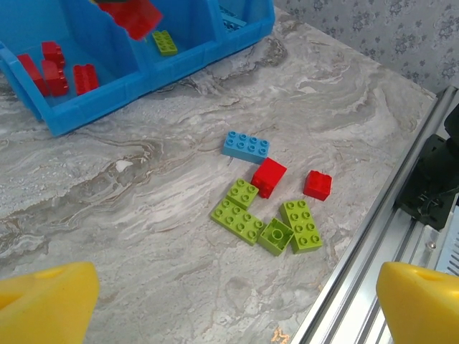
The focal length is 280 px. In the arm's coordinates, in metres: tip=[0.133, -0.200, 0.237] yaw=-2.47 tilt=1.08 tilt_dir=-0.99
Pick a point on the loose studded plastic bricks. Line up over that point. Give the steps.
Loose studded plastic bricks: pixel (275, 236)
Going straight down, the gripper lands at: (200, 342)
Error right in the image ≈ 0.083 m
Error up in the image ≈ 0.112 m
Image right, in the arm's axes = (cos(yaw), sin(yaw)) = (cos(-2.47), sin(-2.47)) = (-0.783, -0.622)
Image up, in the arm's axes = (-sin(yaw), cos(yaw)) = (0.622, -0.783)
Move = error right × image right + error up × image up = 0.083 × (-0.783, -0.622) + 0.112 × (0.622, -0.783) = (0.005, -0.139) m
Target = tip + move = (0.133, -0.200) + (0.005, -0.139) = (0.138, -0.339) m
Length of the move = √(0.005² + (-0.139)²) = 0.139 m
Already lined up (within 0.02 m)? 0.139 ≥ 0.02, so no
